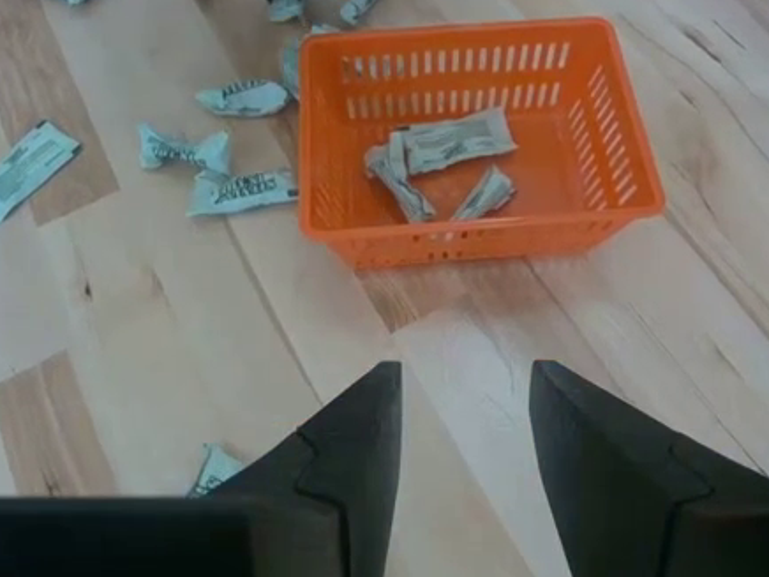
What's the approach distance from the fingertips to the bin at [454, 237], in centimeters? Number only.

15

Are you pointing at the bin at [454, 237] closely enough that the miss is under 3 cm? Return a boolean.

true

